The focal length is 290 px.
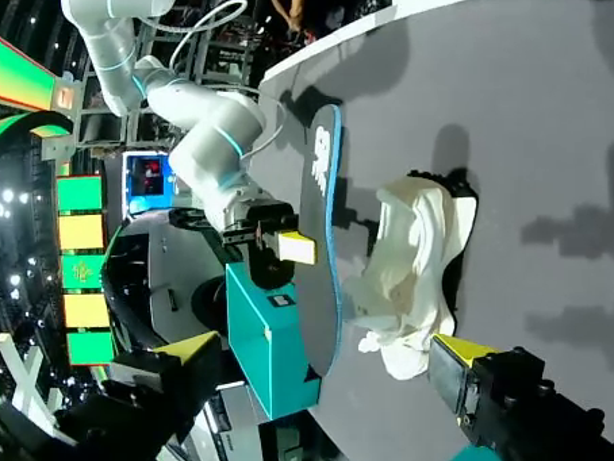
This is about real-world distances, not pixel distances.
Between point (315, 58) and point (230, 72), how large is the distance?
209.0 centimetres

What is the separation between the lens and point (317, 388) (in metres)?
0.661

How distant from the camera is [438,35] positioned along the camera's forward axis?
0.322 metres

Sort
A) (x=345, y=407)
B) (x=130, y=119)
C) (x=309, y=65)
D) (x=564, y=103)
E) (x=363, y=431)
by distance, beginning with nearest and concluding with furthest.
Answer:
(x=564, y=103) < (x=363, y=431) < (x=345, y=407) < (x=309, y=65) < (x=130, y=119)

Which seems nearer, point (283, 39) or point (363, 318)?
point (363, 318)

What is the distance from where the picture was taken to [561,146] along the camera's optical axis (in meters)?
0.201

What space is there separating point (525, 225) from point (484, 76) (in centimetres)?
19.5

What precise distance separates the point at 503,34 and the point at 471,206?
9.36 inches

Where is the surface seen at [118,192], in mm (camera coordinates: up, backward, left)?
(826, -5220, 4130)

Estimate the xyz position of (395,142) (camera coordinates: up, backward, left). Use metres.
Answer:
(0.141, -0.425, -0.138)

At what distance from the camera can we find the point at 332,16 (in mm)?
1728

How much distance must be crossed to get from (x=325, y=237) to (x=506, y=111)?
10.33 inches

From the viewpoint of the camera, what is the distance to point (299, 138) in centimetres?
71.4

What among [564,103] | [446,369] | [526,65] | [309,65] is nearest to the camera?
[446,369]

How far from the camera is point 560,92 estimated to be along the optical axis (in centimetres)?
18.9

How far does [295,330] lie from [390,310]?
1.070 ft

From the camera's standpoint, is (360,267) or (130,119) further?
(130,119)

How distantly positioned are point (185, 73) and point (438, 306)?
7.933ft

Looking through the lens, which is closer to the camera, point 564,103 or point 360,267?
point 564,103

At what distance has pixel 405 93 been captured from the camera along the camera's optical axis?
397 mm

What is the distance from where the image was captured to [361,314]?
0.294m

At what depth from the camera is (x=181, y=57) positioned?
188.7cm

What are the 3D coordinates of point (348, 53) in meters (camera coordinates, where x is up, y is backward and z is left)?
(0.376, -0.520, -0.078)
